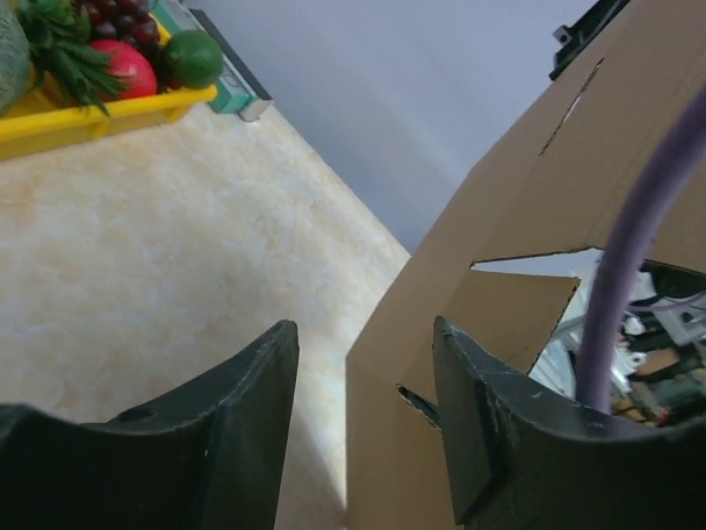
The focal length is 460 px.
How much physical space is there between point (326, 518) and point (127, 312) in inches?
10.78

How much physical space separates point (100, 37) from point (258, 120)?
1.031ft

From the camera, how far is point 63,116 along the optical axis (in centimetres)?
39.2

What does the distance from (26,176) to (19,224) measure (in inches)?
2.21

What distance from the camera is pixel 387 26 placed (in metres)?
0.81

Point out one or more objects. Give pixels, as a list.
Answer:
- cardboard (540, 223)

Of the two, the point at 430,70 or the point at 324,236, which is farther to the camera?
the point at 430,70

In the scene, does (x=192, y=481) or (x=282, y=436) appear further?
(x=282, y=436)

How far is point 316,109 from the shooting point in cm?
90.6

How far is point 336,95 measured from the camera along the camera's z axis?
34.84 inches

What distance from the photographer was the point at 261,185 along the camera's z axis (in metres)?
0.68

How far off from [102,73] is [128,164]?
0.10 m

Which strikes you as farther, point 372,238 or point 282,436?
point 372,238

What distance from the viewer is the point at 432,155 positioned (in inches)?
35.27

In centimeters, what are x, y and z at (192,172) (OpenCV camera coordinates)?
(-20.4, -11.7, 57.8)

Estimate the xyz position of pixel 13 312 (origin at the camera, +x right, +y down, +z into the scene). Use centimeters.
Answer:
(-25.5, 3.5, 34.0)

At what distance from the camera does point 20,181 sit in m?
0.40

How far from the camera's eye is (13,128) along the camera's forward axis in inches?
13.84
